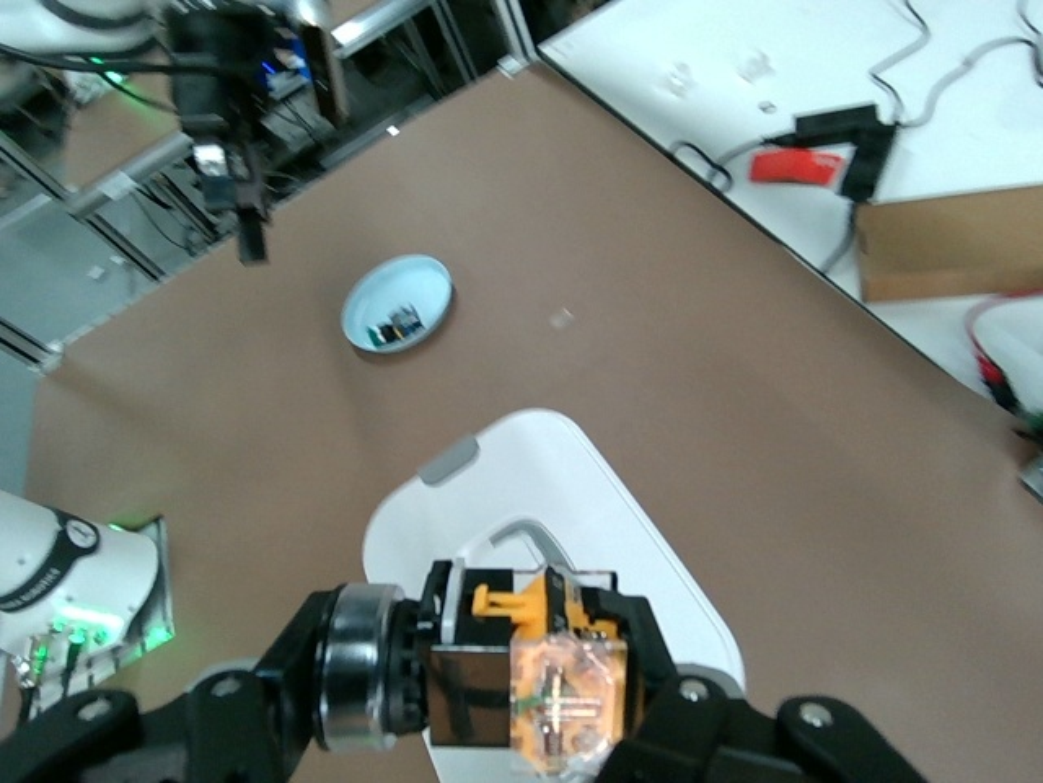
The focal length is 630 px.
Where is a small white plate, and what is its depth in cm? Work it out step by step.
Location: (408, 281)
Opposite edges: (356, 345), (439, 262)
Size in the image = √((439 − 356)² + (345 − 262)²) = 117 px
Actual size ≈ 18.3 cm
Distance from the camera = focal length × actual size / size in the image = 630 × 18.3 / 117 = 98.5 cm
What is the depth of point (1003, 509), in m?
0.572
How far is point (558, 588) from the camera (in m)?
0.138
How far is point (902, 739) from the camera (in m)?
0.506
